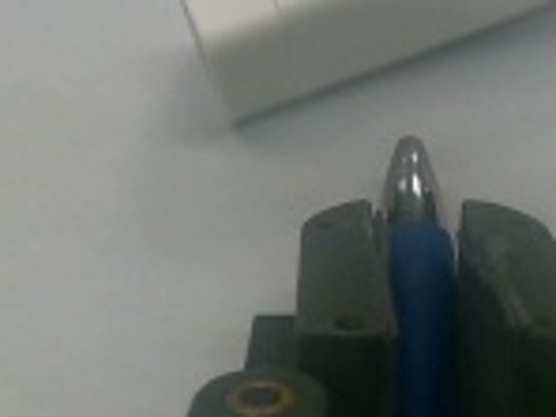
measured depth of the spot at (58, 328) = 116mm
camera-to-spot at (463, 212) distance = 95mm
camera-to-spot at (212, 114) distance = 133mm
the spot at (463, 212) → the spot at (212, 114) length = 51mm
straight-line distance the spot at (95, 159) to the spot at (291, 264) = 36mm
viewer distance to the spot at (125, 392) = 110mm
